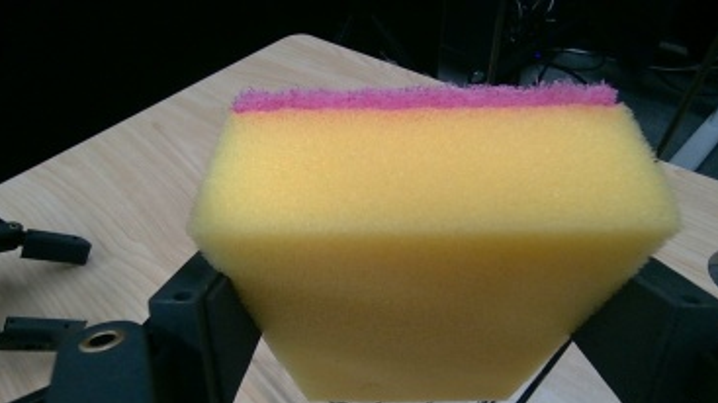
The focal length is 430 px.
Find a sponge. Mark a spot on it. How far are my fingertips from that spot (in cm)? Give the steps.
Where the fingertips would meet: pixel (412, 259), depth ≈ 11.2 cm
Sponge: pixel (423, 222), depth ≈ 5.3 cm
Forward = object depth − fingertip depth = 5.3 − 11.2 = -5.9 cm
Right of the fingertips ≈ -0.3 cm
Down from the fingertips ≈ -0.8 cm
Distance = √(forward² + right² + down²) = √((-5.9)² + (-0.3)² + (-0.8)²) = 6.0 cm
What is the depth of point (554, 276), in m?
0.062
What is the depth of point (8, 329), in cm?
24.6
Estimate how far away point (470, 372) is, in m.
0.103
